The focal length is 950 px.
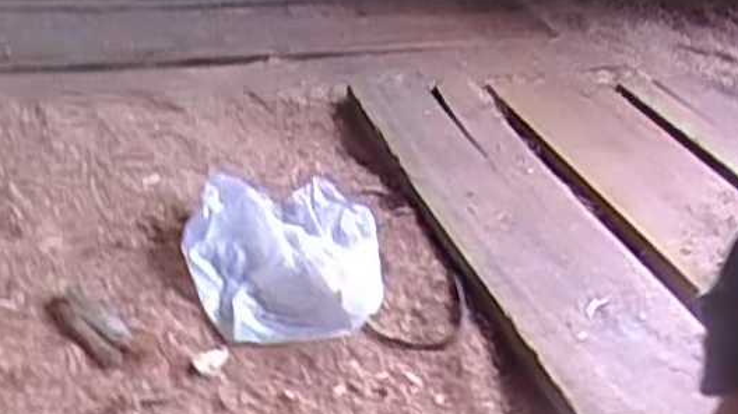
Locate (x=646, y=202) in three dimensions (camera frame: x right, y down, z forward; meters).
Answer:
(0.325, -0.006, 1.105)

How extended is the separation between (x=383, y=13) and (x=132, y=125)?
2.034 ft

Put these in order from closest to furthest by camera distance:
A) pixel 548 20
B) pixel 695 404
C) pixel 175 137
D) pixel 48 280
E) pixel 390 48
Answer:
pixel 695 404 → pixel 48 280 → pixel 175 137 → pixel 390 48 → pixel 548 20

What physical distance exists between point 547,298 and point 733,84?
0.85 m

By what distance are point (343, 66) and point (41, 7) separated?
0.55 meters

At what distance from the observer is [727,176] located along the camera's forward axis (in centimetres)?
118.4

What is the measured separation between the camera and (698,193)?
1.12m

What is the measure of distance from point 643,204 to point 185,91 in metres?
0.65

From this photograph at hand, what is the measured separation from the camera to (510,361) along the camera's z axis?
0.86m

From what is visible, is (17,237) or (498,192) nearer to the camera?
(17,237)

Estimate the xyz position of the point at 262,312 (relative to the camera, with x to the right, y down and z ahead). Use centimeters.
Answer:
(-9.8, 9.7, 88.9)

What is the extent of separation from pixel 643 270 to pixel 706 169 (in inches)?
11.73

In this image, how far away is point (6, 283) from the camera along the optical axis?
3.059 feet

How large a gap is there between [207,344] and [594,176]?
1.749 feet

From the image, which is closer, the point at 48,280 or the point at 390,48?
the point at 48,280

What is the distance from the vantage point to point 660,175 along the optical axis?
3.786 ft

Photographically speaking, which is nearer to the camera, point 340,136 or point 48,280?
point 48,280

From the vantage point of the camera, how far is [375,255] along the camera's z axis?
99.6cm

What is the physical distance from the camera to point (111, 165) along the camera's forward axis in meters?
1.13

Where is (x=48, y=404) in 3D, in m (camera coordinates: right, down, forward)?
(-0.261, 0.161, 0.794)

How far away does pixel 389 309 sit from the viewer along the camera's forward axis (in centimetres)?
92.2

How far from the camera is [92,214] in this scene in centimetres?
104.2

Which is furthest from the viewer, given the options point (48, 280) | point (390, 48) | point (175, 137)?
point (390, 48)
